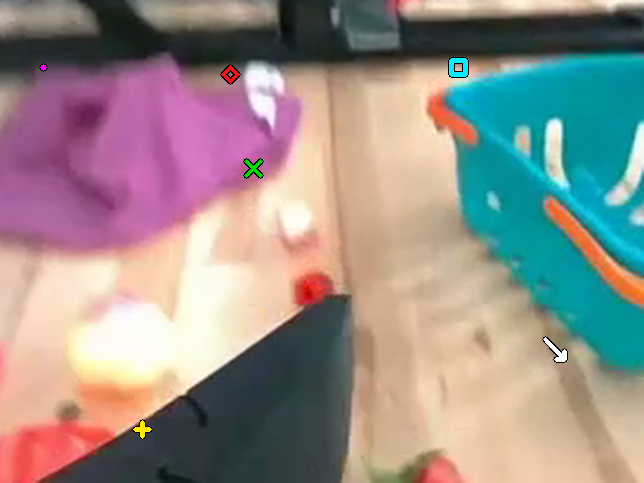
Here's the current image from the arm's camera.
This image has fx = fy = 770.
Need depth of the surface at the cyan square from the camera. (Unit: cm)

71.1 cm.

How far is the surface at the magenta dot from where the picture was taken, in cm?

73.1 cm.

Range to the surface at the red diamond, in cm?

71.7 cm.

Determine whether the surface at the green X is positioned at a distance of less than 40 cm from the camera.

No.

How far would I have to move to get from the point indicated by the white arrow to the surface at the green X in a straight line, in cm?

27.3 cm.

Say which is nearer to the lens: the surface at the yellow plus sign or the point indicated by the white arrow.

The surface at the yellow plus sign.

